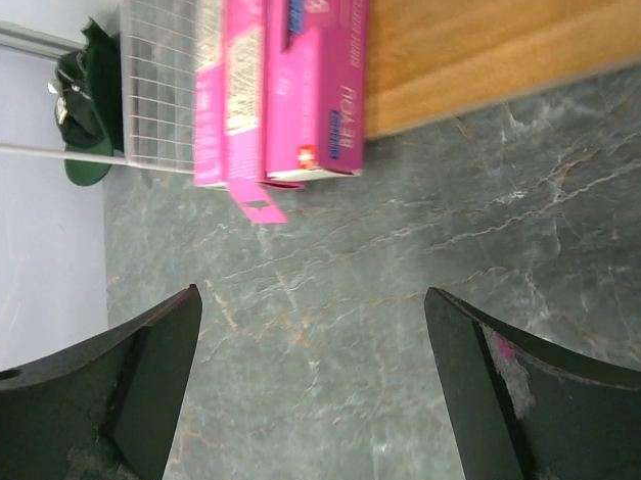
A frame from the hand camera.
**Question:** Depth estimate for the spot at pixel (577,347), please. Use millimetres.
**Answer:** 144 millimetres

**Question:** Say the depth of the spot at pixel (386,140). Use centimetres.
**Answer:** 20.6 centimetres

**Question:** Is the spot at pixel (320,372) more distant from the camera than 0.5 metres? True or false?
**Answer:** False

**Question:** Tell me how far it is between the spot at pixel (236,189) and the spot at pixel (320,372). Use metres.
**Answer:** 0.122 metres

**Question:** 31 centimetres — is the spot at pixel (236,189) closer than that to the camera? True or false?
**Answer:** True

